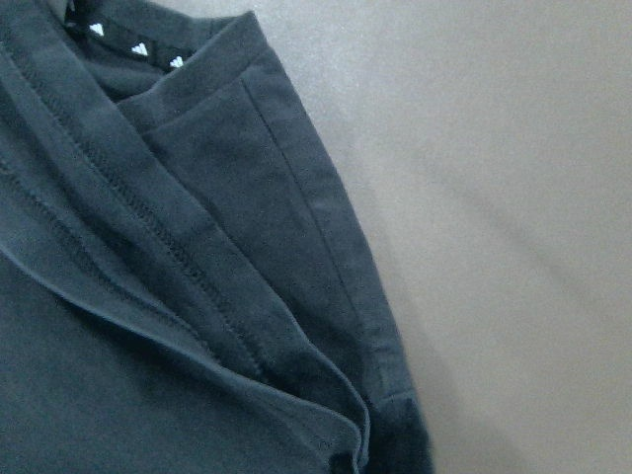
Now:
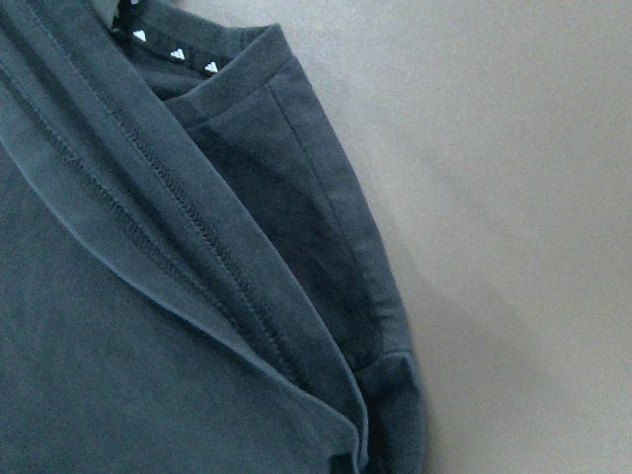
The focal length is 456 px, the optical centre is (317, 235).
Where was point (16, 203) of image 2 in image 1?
out of view
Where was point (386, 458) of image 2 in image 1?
out of view
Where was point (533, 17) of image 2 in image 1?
[574, 15]
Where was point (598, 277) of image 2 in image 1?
out of view
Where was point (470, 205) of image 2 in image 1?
[509, 233]
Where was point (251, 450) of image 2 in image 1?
out of view
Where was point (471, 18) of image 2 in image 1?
[502, 17]
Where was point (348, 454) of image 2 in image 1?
moved
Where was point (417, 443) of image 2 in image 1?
out of view
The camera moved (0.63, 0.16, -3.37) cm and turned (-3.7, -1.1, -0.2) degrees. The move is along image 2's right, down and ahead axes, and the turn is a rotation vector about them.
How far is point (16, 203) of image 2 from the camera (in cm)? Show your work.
Match in image 1: out of view, so can't triangulate
Depth ≈ 21.8 cm
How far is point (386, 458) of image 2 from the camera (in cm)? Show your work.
Match in image 1: out of view, so can't triangulate
Depth ≈ 18.4 cm
